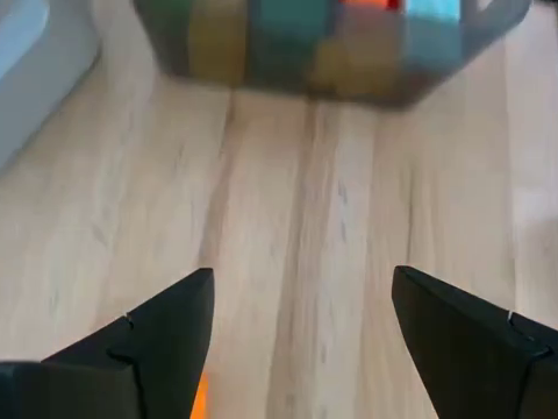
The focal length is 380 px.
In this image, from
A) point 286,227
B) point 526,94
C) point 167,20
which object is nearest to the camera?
point 167,20

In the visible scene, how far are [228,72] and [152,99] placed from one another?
49 millimetres

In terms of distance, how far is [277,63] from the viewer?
0.679 ft

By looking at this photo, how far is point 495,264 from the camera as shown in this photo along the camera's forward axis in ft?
0.76

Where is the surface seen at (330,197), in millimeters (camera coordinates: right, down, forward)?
(31, -7, 227)

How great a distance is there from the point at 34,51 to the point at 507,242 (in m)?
0.28

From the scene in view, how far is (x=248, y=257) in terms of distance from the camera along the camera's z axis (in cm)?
20.9

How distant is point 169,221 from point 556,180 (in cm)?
25.1

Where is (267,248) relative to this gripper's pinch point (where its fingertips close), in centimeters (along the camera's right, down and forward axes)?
(-1.3, 0.2, 10.3)

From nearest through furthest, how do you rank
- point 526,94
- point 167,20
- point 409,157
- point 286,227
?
1. point 167,20
2. point 286,227
3. point 409,157
4. point 526,94

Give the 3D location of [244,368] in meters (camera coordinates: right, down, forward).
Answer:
(-0.018, 0.082, 0.193)

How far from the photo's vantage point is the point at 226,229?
0.21 m

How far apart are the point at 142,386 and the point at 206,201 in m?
0.16

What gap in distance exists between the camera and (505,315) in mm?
74

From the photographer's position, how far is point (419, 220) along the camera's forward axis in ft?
0.76

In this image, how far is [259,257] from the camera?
0.690 feet

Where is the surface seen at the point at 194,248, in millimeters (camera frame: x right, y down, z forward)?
(-47, 21, 206)

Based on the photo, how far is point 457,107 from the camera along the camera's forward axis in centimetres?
25.8

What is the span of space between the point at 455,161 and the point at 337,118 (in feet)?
0.27

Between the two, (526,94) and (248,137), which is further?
(526,94)

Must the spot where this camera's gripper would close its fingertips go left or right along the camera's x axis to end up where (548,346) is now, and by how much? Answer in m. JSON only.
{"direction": "right", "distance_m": 0.037}

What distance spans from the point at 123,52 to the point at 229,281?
15.7 cm

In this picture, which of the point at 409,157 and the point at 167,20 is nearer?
the point at 167,20

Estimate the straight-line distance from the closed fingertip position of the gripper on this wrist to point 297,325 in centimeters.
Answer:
10.3

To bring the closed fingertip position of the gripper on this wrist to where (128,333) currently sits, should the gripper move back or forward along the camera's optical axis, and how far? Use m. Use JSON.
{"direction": "back", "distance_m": 0.044}

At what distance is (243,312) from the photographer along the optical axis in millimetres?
201

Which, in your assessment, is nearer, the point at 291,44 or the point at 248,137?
the point at 291,44
